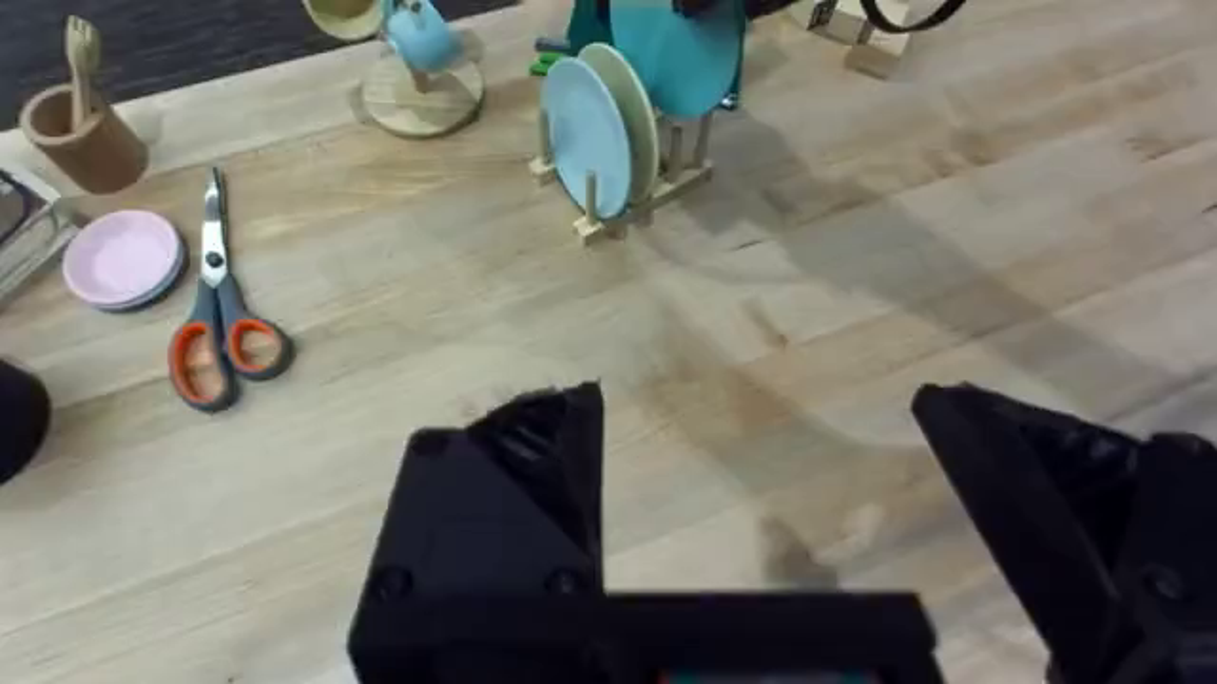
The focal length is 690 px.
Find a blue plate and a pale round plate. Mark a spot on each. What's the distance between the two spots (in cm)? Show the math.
Blue plate: at (590, 141), depth ~ 49.2 cm
Pale round plate: at (601, 56), depth ~ 46.4 cm
Offset in the image plane ~ 5.0 cm
Depth offset = 49.2 - 46.4 = 2.8 cm
Distance = sqrt(offset in the image plane**2 + depth offset**2) = sqrt(5.0**2 + 2.8**2) = 5.7 cm
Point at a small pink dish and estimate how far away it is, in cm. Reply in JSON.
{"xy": [124, 253], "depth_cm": 51.3}
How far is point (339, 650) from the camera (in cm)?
41.4
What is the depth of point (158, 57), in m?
1.57
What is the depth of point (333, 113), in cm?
58.8
